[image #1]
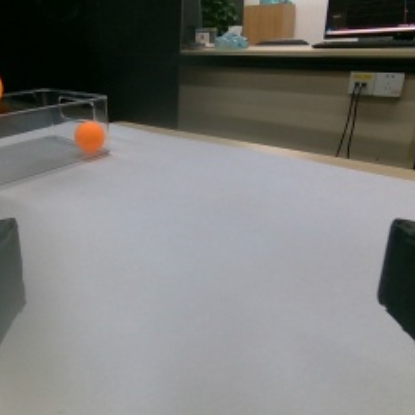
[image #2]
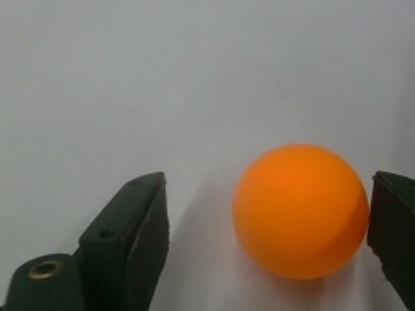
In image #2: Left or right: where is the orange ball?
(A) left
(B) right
B
